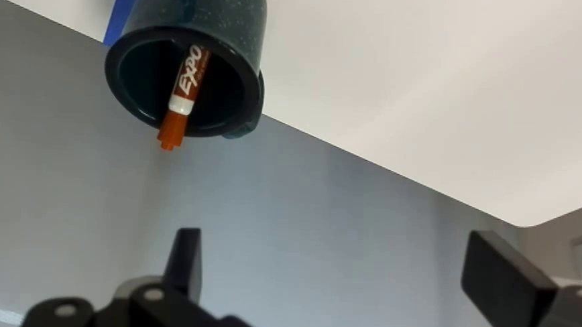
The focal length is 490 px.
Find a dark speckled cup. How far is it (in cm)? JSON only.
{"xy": [200, 6], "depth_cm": 31.0}
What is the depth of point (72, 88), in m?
1.114
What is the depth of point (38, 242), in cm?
97.3
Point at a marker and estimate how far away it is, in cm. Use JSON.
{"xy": [191, 75], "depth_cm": 35.1}
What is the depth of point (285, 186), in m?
1.270
